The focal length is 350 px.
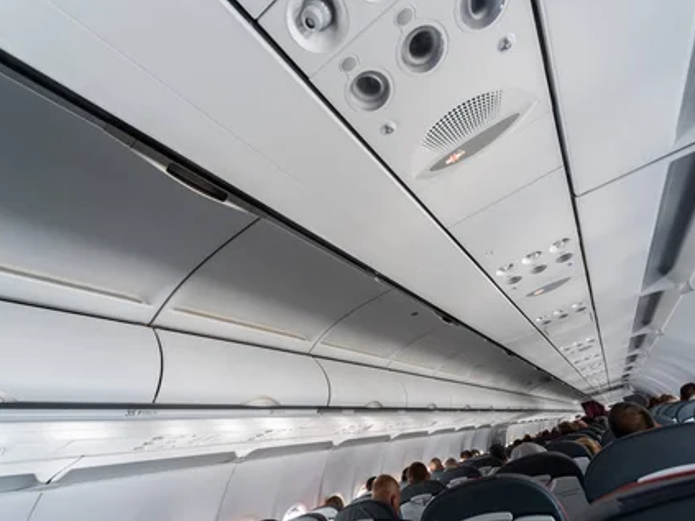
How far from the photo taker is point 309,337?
14.2 feet

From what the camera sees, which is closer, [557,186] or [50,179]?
[50,179]

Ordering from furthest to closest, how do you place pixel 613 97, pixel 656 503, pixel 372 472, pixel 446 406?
1. pixel 372 472
2. pixel 446 406
3. pixel 613 97
4. pixel 656 503

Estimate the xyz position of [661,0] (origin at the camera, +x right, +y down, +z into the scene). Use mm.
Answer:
(1288, -1058, 1332)

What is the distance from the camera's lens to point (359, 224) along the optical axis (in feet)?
7.79

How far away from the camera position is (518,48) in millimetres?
1447

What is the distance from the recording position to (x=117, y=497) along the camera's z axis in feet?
15.6

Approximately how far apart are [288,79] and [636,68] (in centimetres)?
165

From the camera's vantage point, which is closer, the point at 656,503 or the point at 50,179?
the point at 656,503

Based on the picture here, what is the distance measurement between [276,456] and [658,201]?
6.72 metres

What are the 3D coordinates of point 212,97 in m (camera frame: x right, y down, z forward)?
(-0.51, -0.64, 1.48)

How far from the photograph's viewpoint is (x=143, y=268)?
2646 millimetres

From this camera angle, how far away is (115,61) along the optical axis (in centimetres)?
133

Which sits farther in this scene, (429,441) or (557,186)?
(429,441)

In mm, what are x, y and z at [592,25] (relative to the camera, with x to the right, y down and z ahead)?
(1030, -977, 1391)

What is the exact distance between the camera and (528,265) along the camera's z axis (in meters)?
3.39

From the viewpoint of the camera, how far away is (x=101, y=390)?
8.42 ft

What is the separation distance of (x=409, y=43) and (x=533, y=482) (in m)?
2.40

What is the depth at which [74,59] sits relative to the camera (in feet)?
4.33

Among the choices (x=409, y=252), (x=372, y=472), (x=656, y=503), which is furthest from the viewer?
(x=372, y=472)

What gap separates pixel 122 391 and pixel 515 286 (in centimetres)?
376

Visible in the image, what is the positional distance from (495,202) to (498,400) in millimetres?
11590

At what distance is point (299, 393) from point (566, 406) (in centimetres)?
2838
